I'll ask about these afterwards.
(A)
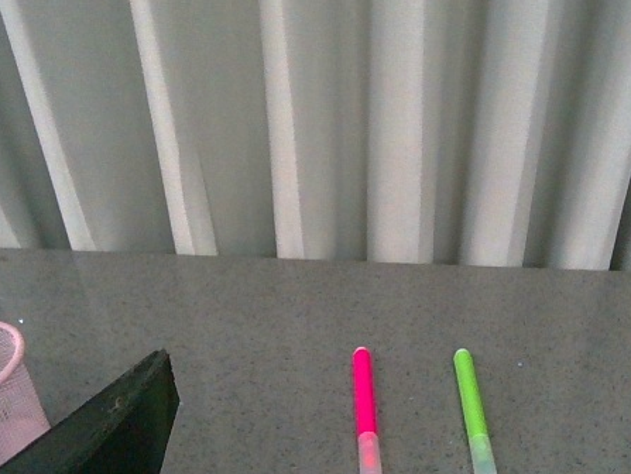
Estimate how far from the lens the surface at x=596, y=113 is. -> 54.4cm
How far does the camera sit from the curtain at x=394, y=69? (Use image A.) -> 54.4cm
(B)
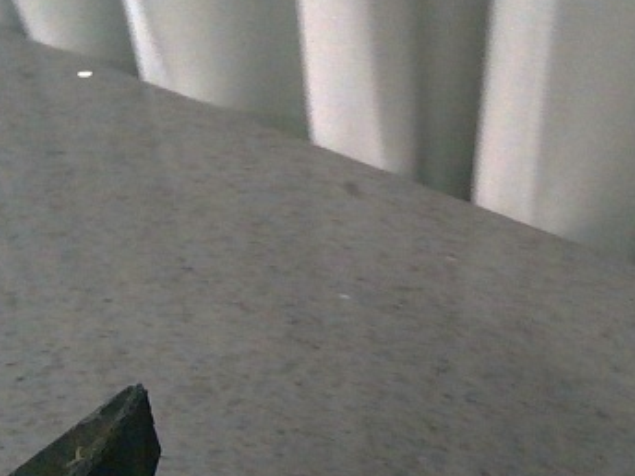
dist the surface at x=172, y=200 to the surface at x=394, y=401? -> 19.5cm
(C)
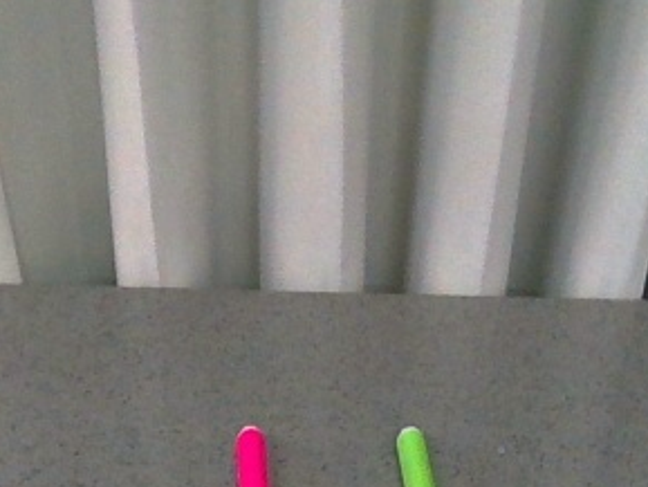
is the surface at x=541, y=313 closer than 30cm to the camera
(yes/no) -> No
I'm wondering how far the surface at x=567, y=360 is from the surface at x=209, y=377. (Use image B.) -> 16.3cm
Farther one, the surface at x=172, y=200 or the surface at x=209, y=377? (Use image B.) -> The surface at x=172, y=200
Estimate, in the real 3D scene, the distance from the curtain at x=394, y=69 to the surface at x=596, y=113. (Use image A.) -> 20.7cm
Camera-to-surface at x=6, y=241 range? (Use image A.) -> 71.3cm
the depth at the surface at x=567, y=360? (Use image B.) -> 32.8cm
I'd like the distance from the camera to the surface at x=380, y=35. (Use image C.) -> 59.1cm
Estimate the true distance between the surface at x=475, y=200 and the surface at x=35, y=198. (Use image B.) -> 26.0cm
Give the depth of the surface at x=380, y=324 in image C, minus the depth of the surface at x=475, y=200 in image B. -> 19.1cm
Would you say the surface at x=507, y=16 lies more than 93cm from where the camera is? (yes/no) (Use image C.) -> No
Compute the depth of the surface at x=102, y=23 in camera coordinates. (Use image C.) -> 54.8cm
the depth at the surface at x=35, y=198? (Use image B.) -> 44.9cm
